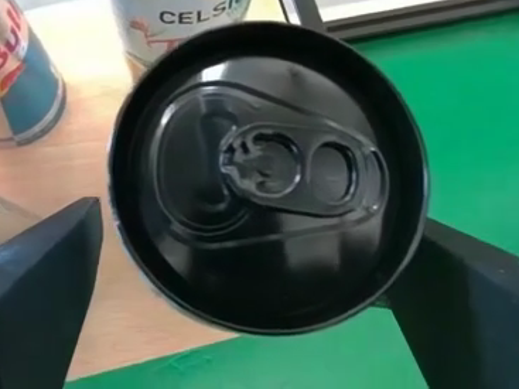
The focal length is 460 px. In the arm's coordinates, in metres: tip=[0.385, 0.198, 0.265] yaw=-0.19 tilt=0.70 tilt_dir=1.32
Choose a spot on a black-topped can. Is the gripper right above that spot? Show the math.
Black-topped can: pixel (267, 169)
Going straight down, the gripper lands at: (235, 218)
Gap right in the image ≈ 0.003 m
Gap up in the image ≈ 0.006 m
Image right, in the arm's axes = (cos(yaw), sin(yaw)) = (cos(-0.19), sin(-0.19)) = (0.982, -0.189)
Image up, in the arm's axes = (-sin(yaw), cos(yaw)) = (0.189, 0.982)
Move = gap right × image right + gap up × image up = 0.003 × (0.982, -0.189) + 0.006 × (0.189, 0.982) = (0.004, 0.005) m
New position = tip + move = (0.385, 0.198) + (0.004, 0.005) = (0.389, 0.203) m
Distance to move = √(0.004² + 0.005²) = 0.006 m
Lined up (within 0.02 m)? 0.006 < 0.02, so yes
